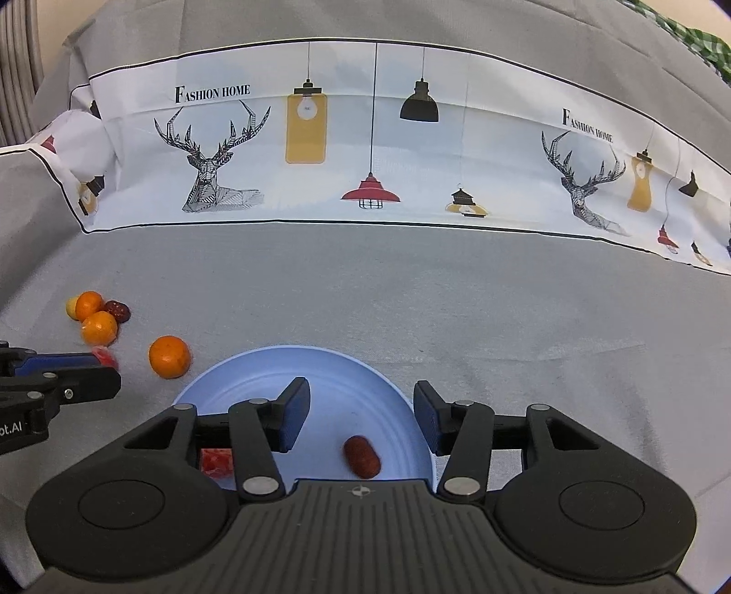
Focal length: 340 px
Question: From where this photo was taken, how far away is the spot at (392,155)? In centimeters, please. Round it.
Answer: 48 centimeters

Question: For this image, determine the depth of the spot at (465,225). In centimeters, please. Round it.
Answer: 44 centimeters

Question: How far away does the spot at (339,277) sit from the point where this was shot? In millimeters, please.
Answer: 362 millimeters

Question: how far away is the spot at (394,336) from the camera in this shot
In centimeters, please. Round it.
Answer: 31 centimeters

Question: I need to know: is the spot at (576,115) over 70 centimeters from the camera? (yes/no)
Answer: No

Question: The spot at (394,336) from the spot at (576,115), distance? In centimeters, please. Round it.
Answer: 49 centimeters

